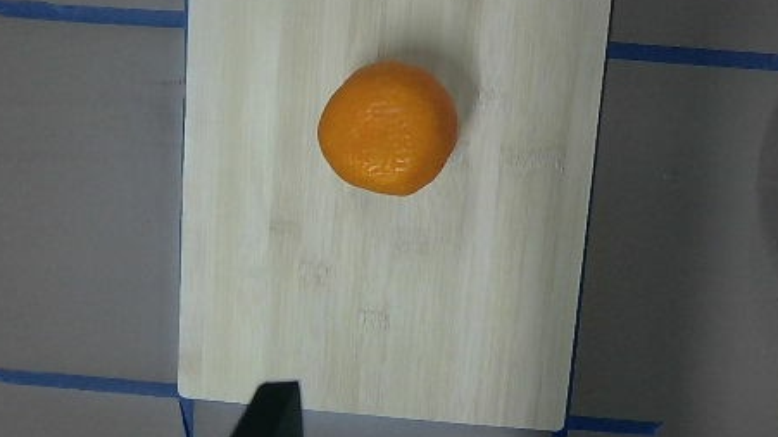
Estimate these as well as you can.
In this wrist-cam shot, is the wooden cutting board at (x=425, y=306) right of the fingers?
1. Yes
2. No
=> 2.
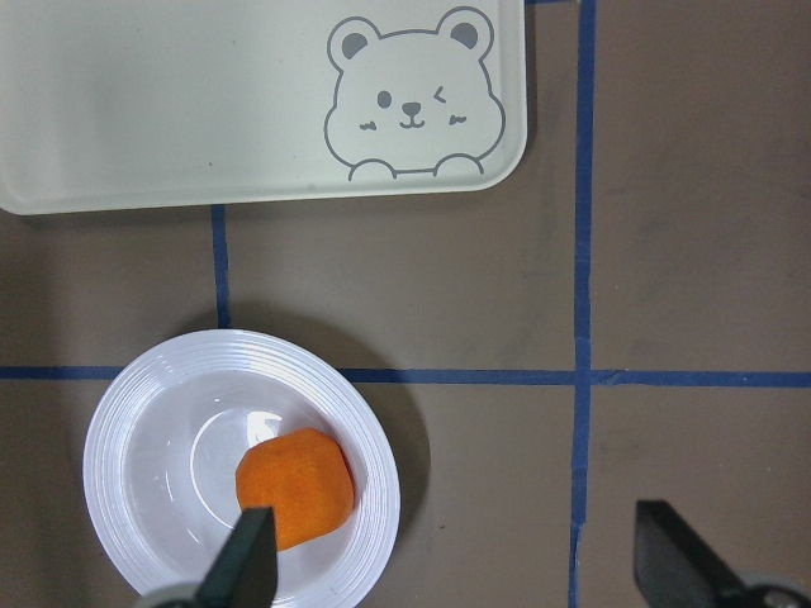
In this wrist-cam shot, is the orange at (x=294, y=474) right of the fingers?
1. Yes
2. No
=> 2.
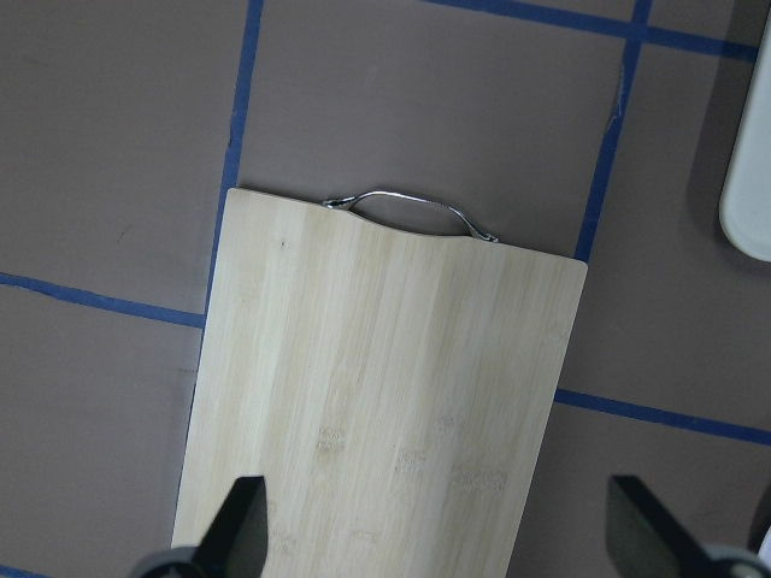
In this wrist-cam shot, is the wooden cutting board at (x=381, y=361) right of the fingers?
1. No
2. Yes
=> 1.
